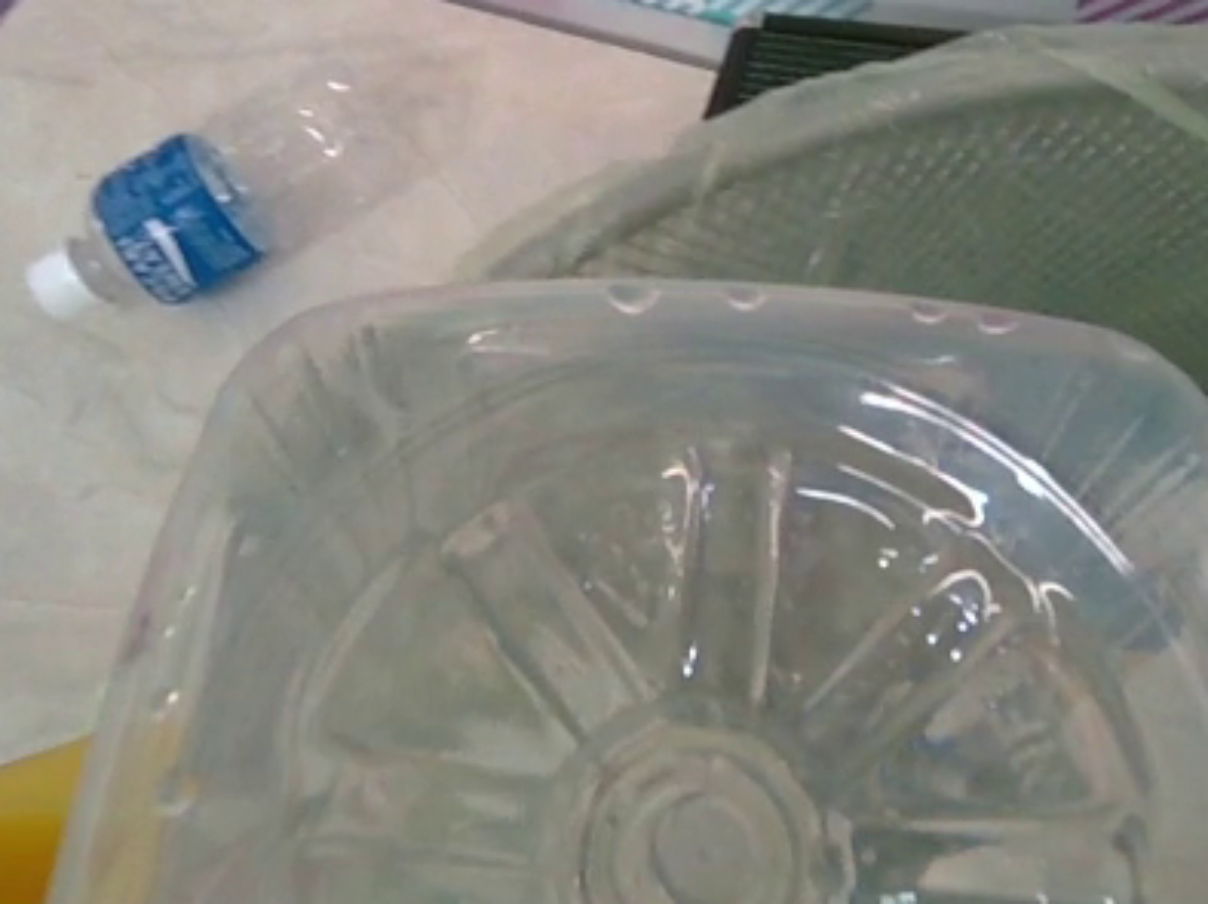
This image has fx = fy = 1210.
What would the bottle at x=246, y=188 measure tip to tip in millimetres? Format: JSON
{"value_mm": 173}
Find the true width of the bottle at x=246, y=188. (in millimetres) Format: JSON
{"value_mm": 63}
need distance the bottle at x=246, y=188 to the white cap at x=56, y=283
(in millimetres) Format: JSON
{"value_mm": 87}
